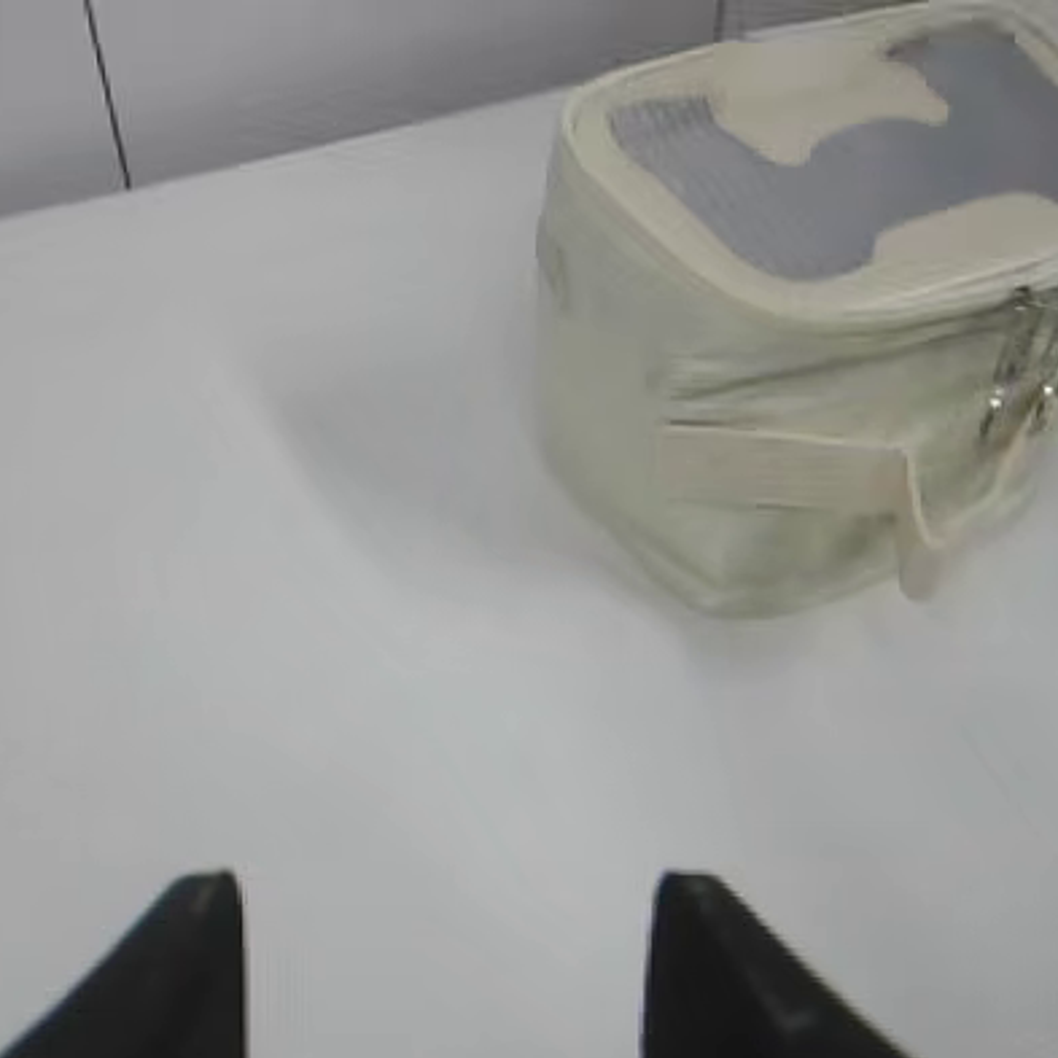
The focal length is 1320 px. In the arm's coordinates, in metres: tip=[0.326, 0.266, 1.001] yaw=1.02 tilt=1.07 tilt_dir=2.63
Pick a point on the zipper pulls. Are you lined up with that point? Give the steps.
Zipper pulls: pixel (1016, 354)
Where the gripper would land if lowered vertically: below the picture
Error right in the picture ≈ 0.164 m
Error up in the picture ≈ 0.262 m
Picture right, in the arm's axes = (cos(yaw), sin(yaw)) = (cos(1.02), sin(1.02)) = (0.523, 0.852)
Picture up, in the arm's axes = (-sin(yaw), cos(yaw)) = (-0.852, 0.523)
Move = error right × picture right + error up × picture up = 0.164 × (0.523, 0.852) + 0.262 × (-0.852, 0.523) = (-0.137, 0.277) m
Goal = tip + move = (0.326, 0.266) + (-0.137, 0.277) = (0.189, 0.543) m
Length of the move = √((-0.137)² + 0.277²) = 0.309 m
Lined up (within 0.02 m)? 0.309 ≥ 0.02, so no
